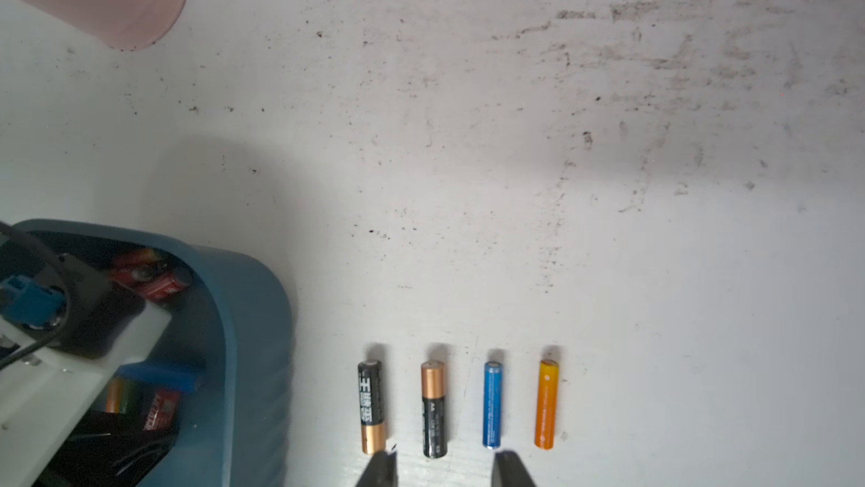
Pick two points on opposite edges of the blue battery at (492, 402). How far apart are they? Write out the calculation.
Actual span ≈ 4.5 cm
Edges: (491, 448), (493, 361)
Span in the image = √((493 - 491)² + (448 - 361)²) = 87 px
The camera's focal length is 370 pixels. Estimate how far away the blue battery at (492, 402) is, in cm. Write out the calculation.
Depth = focal length · actual span / span in the image = 370 · 4.5 / 87 = 19.1 cm
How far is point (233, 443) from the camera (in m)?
0.171
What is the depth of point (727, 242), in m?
0.185
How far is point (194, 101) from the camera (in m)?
0.238
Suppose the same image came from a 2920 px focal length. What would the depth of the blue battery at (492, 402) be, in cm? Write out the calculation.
Depth = focal length · actual span / span in the image = 2920 · 4.5 / 87 = 151.0 cm
